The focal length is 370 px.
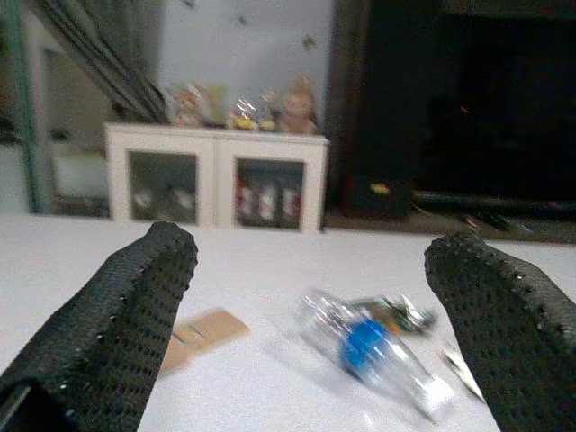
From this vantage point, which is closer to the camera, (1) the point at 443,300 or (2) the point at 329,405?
(1) the point at 443,300

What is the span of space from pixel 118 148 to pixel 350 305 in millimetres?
972

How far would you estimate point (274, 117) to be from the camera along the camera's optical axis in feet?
4.45

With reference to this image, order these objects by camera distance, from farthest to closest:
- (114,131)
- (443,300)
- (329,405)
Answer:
(114,131), (329,405), (443,300)

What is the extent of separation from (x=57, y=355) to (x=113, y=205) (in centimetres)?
120.0

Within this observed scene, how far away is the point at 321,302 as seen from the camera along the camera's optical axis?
0.37 meters

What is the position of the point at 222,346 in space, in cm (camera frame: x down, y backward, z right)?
(12.9, -35.6, -6.1)

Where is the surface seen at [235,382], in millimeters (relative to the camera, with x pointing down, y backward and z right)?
(143, -309, -42)

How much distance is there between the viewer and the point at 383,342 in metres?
0.32

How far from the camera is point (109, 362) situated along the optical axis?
0.06 m

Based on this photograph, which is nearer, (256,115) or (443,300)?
(443,300)

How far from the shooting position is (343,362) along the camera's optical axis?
0.33m

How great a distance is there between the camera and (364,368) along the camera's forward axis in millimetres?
311

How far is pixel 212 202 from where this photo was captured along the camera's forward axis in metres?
1.16

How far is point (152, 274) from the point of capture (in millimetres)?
76

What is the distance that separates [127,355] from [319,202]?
1106 mm

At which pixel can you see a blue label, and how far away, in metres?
(370,346), 0.312 metres

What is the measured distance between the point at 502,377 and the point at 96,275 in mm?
83
